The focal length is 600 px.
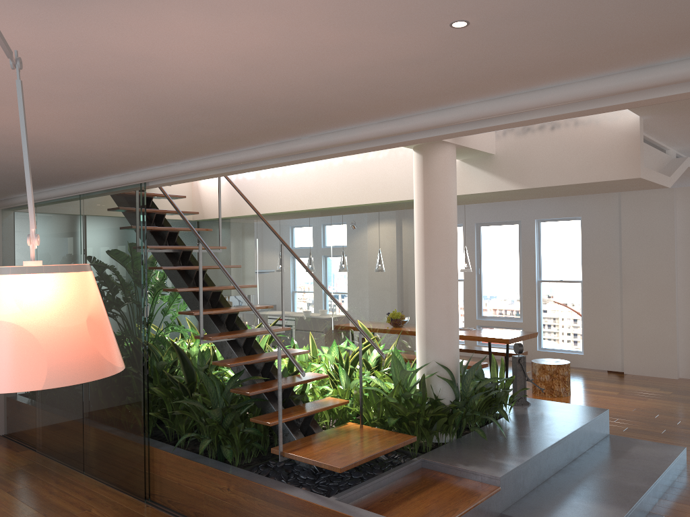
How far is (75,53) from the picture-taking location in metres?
1.82

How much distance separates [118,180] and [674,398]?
666cm

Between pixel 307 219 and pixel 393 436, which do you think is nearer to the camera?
pixel 393 436

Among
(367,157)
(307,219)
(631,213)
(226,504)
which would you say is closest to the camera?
(226,504)

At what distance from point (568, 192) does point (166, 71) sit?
4072 millimetres

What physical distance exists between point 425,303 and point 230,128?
2.21 metres

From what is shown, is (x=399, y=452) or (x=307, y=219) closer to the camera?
(x=399, y=452)

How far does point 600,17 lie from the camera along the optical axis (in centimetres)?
161

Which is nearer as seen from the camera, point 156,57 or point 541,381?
point 156,57

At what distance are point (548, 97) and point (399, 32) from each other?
809 millimetres

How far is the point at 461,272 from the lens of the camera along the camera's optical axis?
1070cm

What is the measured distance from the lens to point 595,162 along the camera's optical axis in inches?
176

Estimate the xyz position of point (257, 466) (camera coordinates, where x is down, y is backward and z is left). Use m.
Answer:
(1.39, -3.99, 0.59)

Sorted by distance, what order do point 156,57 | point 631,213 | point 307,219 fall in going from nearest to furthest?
point 156,57 → point 307,219 → point 631,213

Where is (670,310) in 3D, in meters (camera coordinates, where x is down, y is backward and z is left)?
(0.73, -8.30, -4.52)

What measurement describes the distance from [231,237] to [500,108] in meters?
5.55

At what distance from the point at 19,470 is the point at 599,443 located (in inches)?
191

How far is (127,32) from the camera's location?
1658mm

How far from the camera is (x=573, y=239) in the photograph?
941 centimetres

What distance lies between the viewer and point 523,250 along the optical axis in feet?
32.2

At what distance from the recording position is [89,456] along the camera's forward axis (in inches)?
189

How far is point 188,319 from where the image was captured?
292 inches

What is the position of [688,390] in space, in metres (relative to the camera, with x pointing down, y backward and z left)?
(1.67, -7.54, -4.34)
